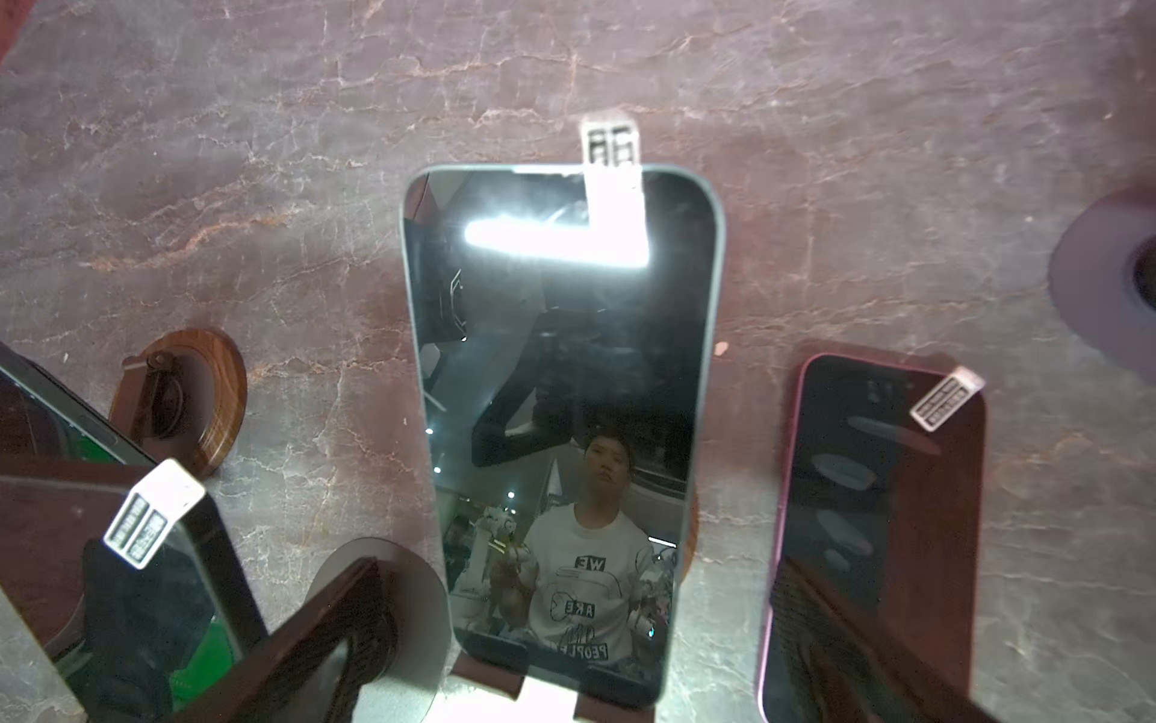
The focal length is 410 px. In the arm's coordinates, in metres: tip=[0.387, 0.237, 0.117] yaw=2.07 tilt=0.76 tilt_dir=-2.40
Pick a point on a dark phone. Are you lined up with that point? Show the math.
Dark phone: pixel (563, 407)
Spot straight below the gripper: (580, 566)
Gap right in the image ≈ 0.001 m
Gap up in the image ≈ 0.037 m
Image right, in the arm's axes = (cos(yaw), sin(yaw)) = (cos(2.07), sin(2.07)) = (-0.479, 0.878)
Image up, in the arm's axes = (-sin(yaw), cos(yaw)) = (-0.878, -0.479)
Move = gap right × image right + gap up × image up = 0.001 × (-0.479, 0.878) + 0.037 × (-0.878, -0.479) = (-0.033, -0.017) m
New position = tip + move = (0.387, 0.237) + (-0.033, -0.017) = (0.354, 0.220) m
Distance to move = √((-0.033)² + (-0.017)²) = 0.037 m
Lined up (within 0.02 m)? 0.037 ≥ 0.02, so no
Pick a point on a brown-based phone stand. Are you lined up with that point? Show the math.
Brown-based phone stand: pixel (494, 679)
Spot straight below the gripper: (580, 566)
Gap right in the image ≈ -0.034 m
Gap up in the image ≈ -0.038 m
Image right, in the arm's axes = (cos(yaw), sin(yaw)) = (cos(2.07), sin(2.07)) = (-0.479, 0.878)
Image up, in the arm's axes = (-sin(yaw), cos(yaw)) = (-0.878, -0.479)
Move = gap right × image right + gap up × image up = -0.034 × (-0.479, 0.878) + (-0.038) × (-0.878, -0.479) = (0.050, -0.012) m
New position = tip + move = (0.387, 0.237) + (0.050, -0.012) = (0.437, 0.225) m
Distance to move = √(0.050² + (-0.012)²) = 0.051 m
Lined up (within 0.02 m)? 0.051 ≥ 0.02, so no
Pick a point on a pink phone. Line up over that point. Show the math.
Pink phone: pixel (876, 532)
Spot straight below the gripper: (580, 566)
Gap right in the image ≈ 0.108 m
Gap up in the image ≈ 0.000 m
Image right, in the arm's axes = (cos(yaw), sin(yaw)) = (cos(2.07), sin(2.07)) = (-0.479, 0.878)
Image up, in the arm's axes = (-sin(yaw), cos(yaw)) = (-0.878, -0.479)
Move = gap right × image right + gap up × image up = 0.108 × (-0.479, 0.878) + 0.000 × (-0.878, -0.479) = (-0.052, 0.095) m
New position = tip + move = (0.387, 0.237) + (-0.052, 0.095) = (0.335, 0.332) m
Distance to move = √((-0.052)² + 0.095²) = 0.108 m
Already lined up (within 0.02 m)? 0.108 ≥ 0.02, so no
